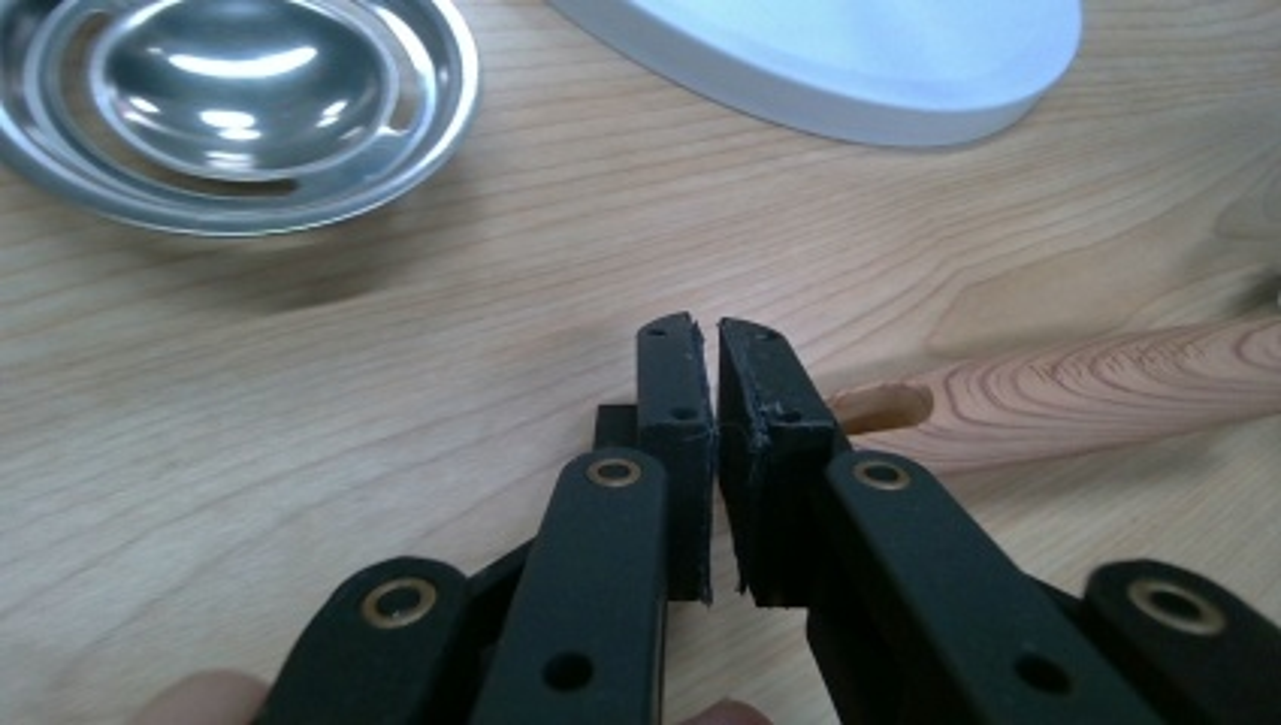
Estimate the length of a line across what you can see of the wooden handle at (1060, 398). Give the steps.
True size ≈ 2.0 cm
Endpoints: (1052, 347), (1070, 454)
Apparent size = √((1070 − 1052)² + (454 − 347)²) = 109 px
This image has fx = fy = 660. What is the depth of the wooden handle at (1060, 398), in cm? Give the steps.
Depth = focal length × true size ÷ apparent size = 660 × 2.0 ÷ 109 = 12.1 cm
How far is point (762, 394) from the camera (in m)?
0.08
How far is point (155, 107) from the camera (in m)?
0.10
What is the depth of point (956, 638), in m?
0.05
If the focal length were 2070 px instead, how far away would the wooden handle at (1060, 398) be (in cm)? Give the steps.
Depth = focal length × true size ÷ apparent size = 2070 × 2.0 ÷ 109 = 38.0 cm
